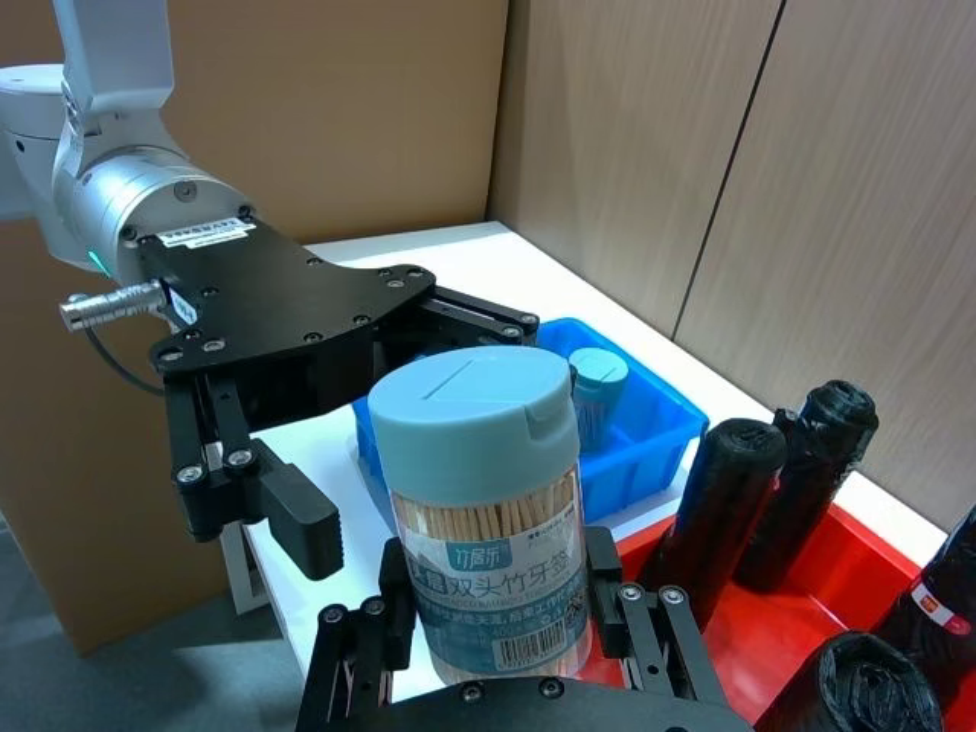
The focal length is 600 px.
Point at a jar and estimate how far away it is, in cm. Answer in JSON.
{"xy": [473, 423], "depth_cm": 11.8}
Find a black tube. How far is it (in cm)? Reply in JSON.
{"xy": [740, 456], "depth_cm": 29.4}
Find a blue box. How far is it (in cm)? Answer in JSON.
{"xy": [648, 395], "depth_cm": 50.0}
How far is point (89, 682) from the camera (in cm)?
93.3
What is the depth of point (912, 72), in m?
0.444
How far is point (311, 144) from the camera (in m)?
0.744
